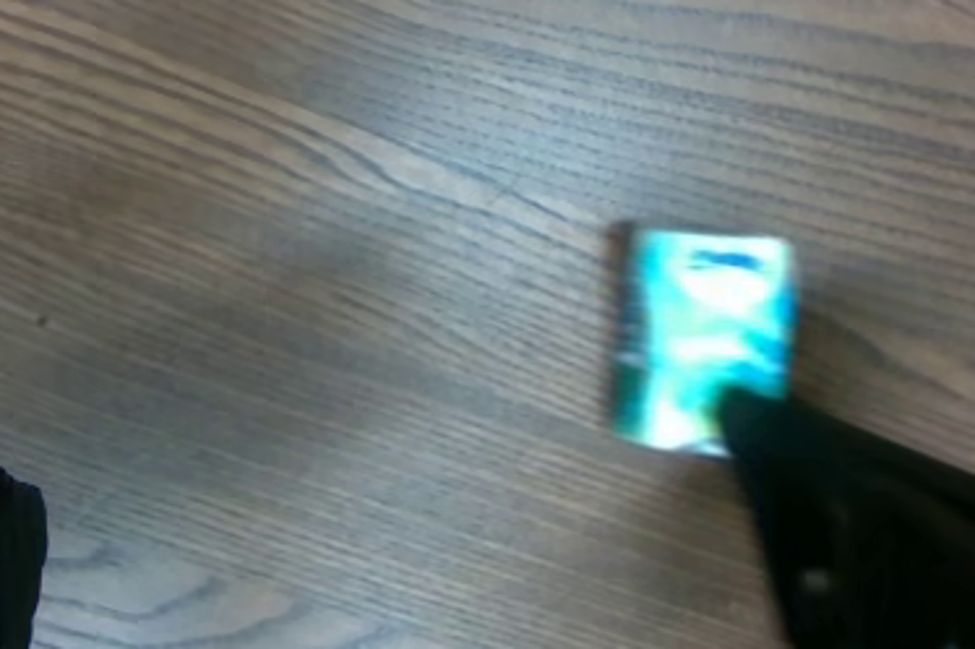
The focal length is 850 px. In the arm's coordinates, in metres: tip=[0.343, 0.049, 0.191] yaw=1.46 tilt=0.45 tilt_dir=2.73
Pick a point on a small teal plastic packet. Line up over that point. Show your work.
Small teal plastic packet: at (710, 282)
Going straight down, the gripper lands at: (350, 298)
Gap right in the image: about 0.122 m
Gap up in the image: about 0.007 m
Image right, in the arm's axes = (cos(yaw), sin(yaw)) = (cos(1.46), sin(1.46)) = (0.111, 0.994)
Image up, in the arm's axes = (-sin(yaw), cos(yaw)) = (-0.994, 0.111)
Move = gap right * image right + gap up * image up = 0.122 * (0.111, 0.994) + 0.007 * (-0.994, 0.111) = (0.007, 0.122) m
Goal = tip + move = (0.343, 0.049) + (0.007, 0.122) = (0.350, 0.171) m
Distance to move = sqrt(0.007^2 + 0.122^2) = 0.122 m
Lined up already (within 0.02 m)? 0.122 >= 0.02, so no
